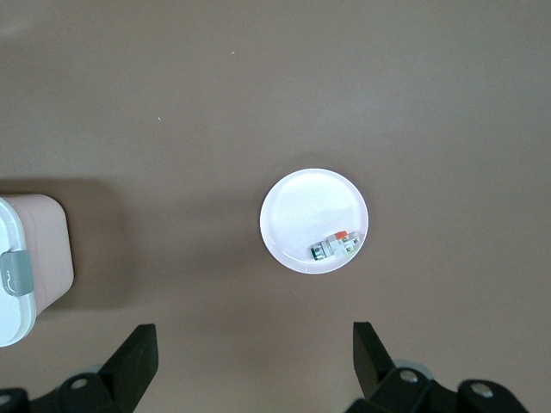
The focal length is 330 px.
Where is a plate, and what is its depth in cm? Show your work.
Location: (314, 204)
Endpoints: (260, 221), (368, 221)
Size in the image = 368 - 260 = 108 px
Real size ≈ 18.5 cm
Depth = focal length * real size / size in the image = 330 * 18.5 / 108 = 56.5 cm
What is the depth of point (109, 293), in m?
0.636
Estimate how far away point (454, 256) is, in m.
0.583
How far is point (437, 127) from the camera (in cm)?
54.8
